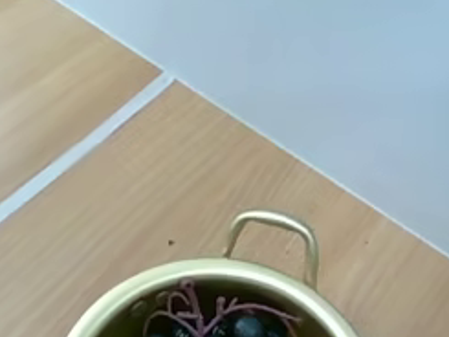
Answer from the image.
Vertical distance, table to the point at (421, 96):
120mm.
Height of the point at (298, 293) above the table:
72mm.
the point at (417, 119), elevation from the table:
102mm.
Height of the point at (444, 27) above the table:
173mm.
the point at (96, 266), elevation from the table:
0mm.
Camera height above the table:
417mm.
